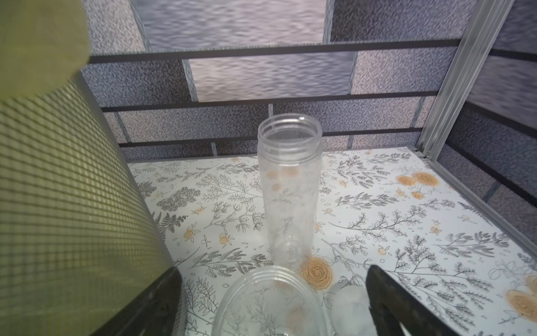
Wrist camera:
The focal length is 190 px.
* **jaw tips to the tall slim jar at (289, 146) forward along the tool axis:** 71 mm.
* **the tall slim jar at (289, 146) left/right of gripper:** Right.
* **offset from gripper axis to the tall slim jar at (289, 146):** 13 mm to the right, then 39 mm up.
